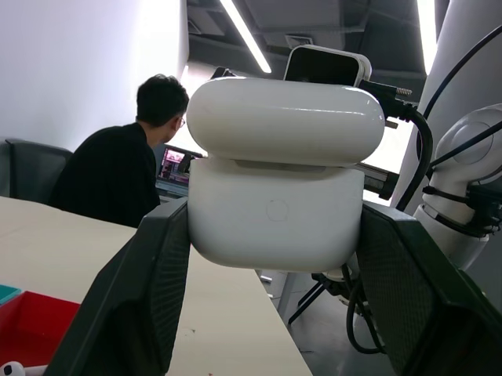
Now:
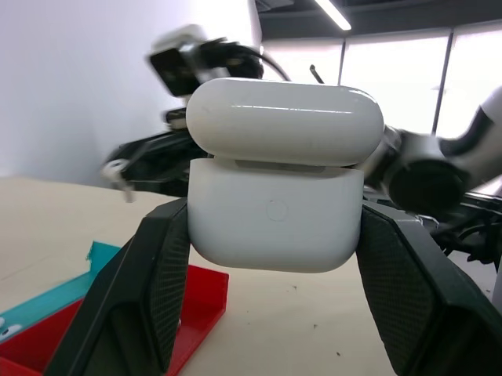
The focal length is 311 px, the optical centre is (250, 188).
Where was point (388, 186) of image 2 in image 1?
hidden
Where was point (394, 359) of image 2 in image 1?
on the gripper
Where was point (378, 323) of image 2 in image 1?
on the gripper
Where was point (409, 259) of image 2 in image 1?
on the gripper
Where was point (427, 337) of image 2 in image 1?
on the gripper
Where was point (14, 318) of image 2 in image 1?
out of view
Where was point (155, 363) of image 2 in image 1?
on the gripper
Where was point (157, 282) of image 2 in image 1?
on the gripper
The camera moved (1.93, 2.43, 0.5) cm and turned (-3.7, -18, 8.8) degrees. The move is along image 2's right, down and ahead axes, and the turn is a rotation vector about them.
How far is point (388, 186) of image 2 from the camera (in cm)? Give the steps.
In image 1: hidden, so can't triangulate
Estimated depth ≈ 29.8 cm
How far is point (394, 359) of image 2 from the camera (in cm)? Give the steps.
In image 1: it moves with the camera, so can't triangulate
Estimated depth ≈ 6.9 cm
